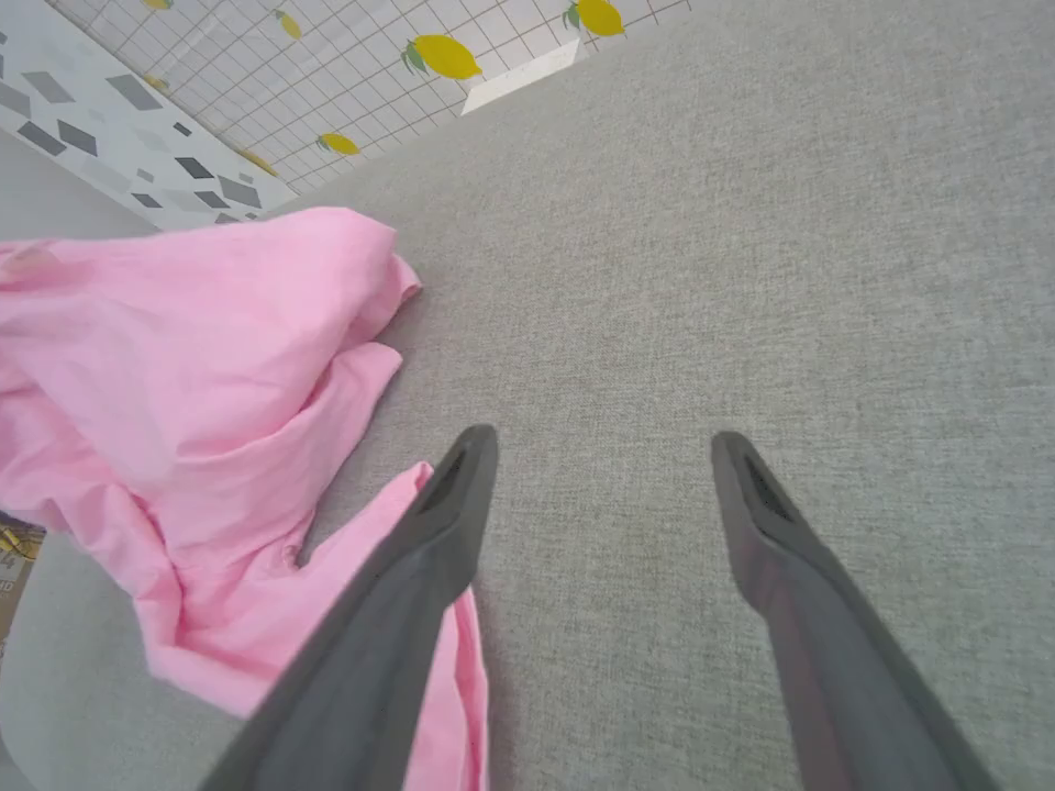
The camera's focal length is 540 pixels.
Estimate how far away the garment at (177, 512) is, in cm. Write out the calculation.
Actual size ≈ 19.3 cm
Endpoints: (151, 238), (195, 694)
Apparent size = √((195 − 151)² + (694 − 238)²) = 458 px
Distance from the camera = focal length × actual size / apparent size = 540 × 19.3 / 458 = 22.8 cm
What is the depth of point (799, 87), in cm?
21.1
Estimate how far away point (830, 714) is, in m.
0.060
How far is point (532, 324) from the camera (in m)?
0.224
